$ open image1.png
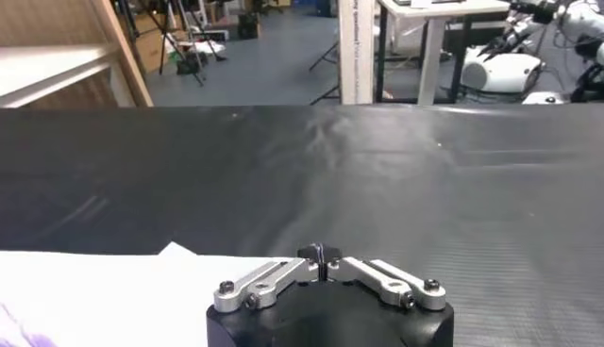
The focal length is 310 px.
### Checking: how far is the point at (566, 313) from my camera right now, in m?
It's roughly 0.193 m from the lens.

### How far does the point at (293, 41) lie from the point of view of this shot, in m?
About 4.380 m.

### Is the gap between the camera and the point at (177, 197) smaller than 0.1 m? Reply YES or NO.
NO

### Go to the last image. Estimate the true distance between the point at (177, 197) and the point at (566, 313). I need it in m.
0.326 m or so.

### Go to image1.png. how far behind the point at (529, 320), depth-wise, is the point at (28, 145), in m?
Roughly 0.250 m farther from the camera.

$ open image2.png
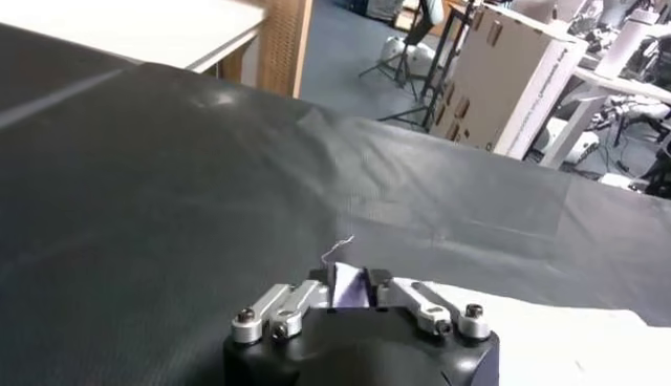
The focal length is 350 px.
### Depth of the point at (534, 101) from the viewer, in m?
The camera is 1.057 m from the point at (534, 101).

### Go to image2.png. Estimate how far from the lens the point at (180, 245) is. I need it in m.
Approximately 0.220 m.

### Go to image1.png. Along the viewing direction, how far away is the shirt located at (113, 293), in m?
The depth is 0.227 m.

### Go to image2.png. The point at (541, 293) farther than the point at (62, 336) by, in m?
About 0.097 m further away.

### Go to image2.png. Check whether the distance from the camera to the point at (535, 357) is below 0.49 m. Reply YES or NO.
YES

